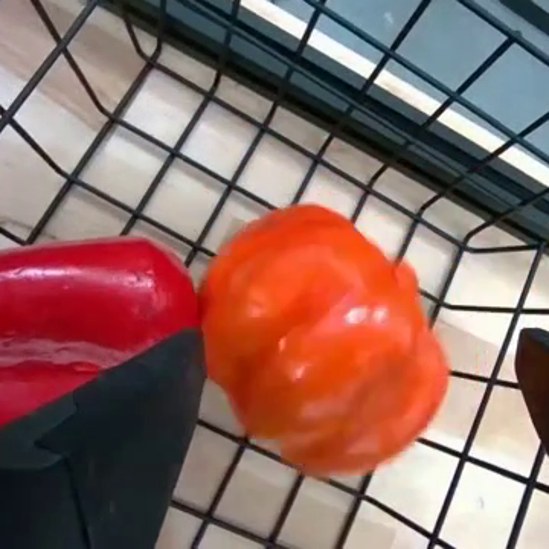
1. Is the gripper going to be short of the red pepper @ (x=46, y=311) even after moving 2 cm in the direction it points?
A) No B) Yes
A
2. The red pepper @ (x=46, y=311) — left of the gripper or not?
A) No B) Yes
B
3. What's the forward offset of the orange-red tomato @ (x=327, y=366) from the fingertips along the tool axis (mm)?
15 mm
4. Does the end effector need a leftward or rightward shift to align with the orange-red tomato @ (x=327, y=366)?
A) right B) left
B
